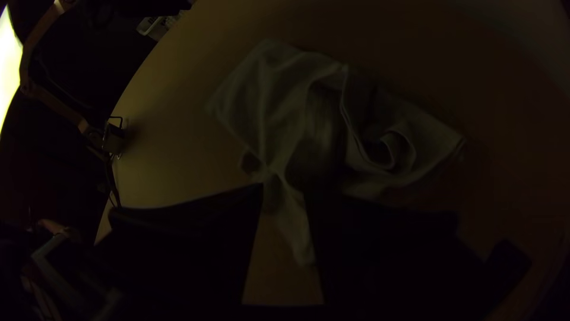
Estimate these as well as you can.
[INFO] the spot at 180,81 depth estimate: 410 mm.
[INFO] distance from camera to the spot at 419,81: 210 mm.
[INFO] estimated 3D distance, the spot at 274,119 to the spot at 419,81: 191 mm.
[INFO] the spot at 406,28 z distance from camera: 241 mm.
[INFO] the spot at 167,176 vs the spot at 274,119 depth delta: 87 mm.
